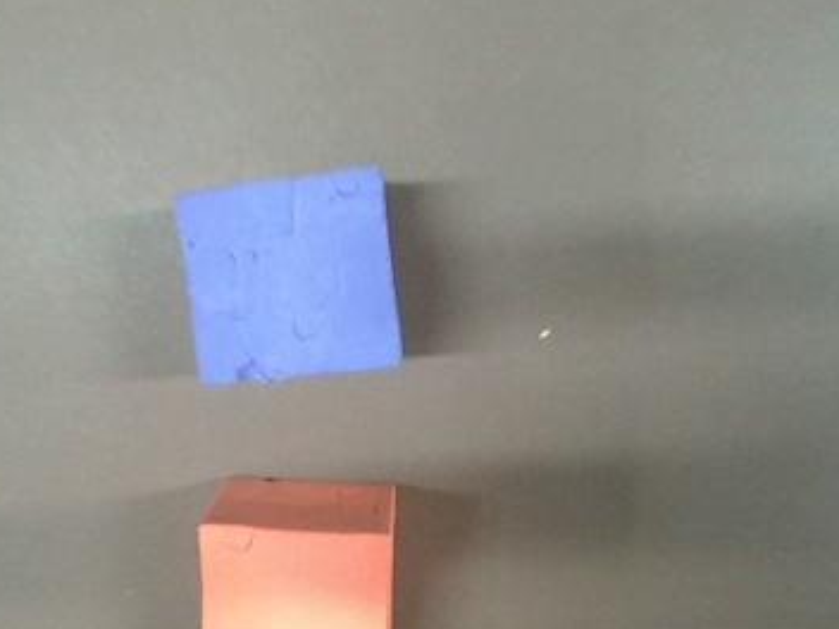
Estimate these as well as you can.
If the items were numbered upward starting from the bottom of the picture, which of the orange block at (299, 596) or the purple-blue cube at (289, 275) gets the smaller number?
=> The orange block
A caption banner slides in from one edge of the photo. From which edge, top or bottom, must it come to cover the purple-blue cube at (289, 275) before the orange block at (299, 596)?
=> Top
